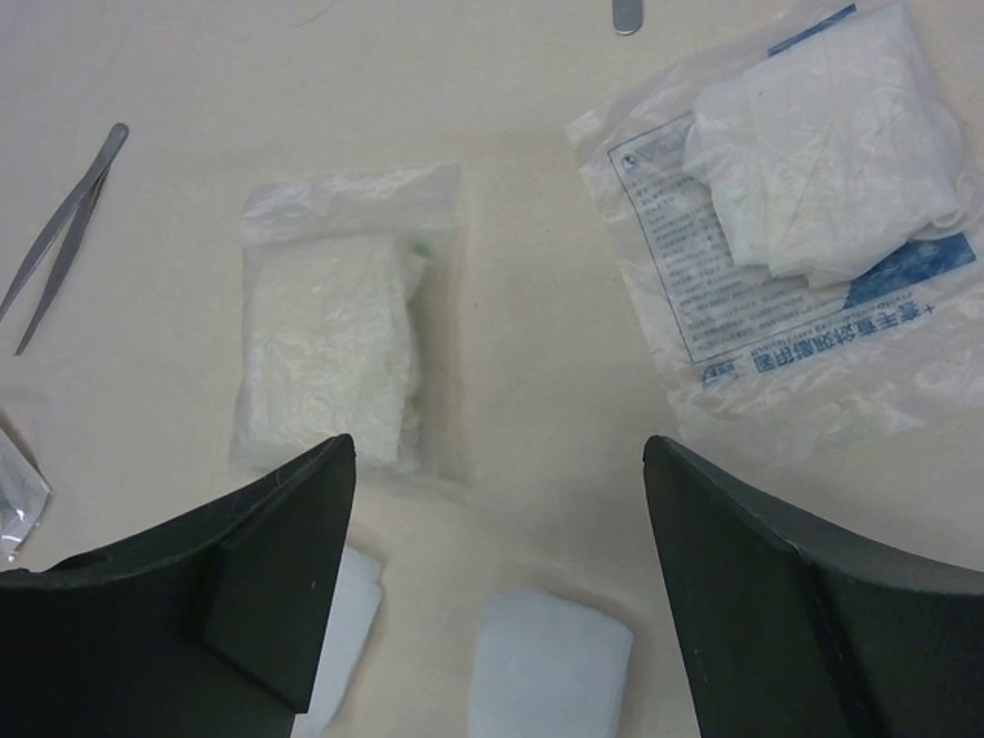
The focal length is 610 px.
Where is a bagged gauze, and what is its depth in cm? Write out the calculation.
Location: (824, 149)
Edge pixels: (776, 51), (874, 263)
Size in the image = sqrt((874 - 776)^2 + (263 - 51)^2) = 234 px
True size ≈ 7.0 cm
Distance from the camera = focal length * true size / size in the image = 610 * 7.0 / 234 = 18.2 cm
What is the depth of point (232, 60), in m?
0.28
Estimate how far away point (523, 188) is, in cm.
21.7
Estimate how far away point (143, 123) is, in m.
0.29
